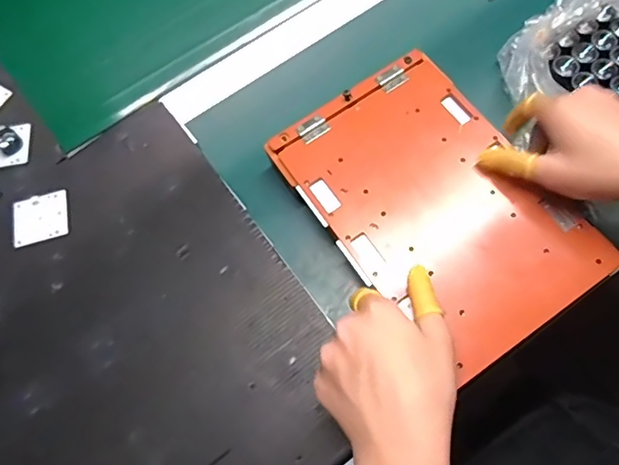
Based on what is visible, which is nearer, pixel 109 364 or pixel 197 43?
pixel 109 364

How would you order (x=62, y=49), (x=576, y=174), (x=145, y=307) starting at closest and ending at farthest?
(x=576, y=174) → (x=145, y=307) → (x=62, y=49)

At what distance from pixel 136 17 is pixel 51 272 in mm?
778

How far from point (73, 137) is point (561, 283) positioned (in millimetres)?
980

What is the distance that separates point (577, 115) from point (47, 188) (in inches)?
17.66

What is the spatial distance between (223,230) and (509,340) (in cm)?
24.6

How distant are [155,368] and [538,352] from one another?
18.21 inches

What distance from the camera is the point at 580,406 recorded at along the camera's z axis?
49.9 cm

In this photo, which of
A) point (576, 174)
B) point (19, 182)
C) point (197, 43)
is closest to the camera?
point (576, 174)

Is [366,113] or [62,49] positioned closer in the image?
[366,113]

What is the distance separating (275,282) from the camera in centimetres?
41.3

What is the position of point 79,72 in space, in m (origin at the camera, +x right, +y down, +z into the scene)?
(-0.460, -0.322, 1.027)

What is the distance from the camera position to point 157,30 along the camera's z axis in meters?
1.078

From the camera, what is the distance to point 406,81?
0.432 metres

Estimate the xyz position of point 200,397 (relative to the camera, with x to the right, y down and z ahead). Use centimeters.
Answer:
(-8.3, 12.6, 39.1)

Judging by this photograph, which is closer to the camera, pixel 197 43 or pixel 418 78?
pixel 418 78

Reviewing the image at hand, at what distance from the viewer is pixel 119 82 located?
108.9 centimetres

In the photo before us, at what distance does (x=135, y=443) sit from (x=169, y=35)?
3.054ft

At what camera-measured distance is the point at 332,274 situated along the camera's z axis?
427 millimetres

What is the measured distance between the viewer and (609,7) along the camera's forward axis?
451 mm

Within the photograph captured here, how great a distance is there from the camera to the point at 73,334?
0.424m

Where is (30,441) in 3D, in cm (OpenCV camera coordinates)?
(-21.1, 15.8, 39.6)

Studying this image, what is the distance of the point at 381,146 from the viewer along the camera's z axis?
0.415m
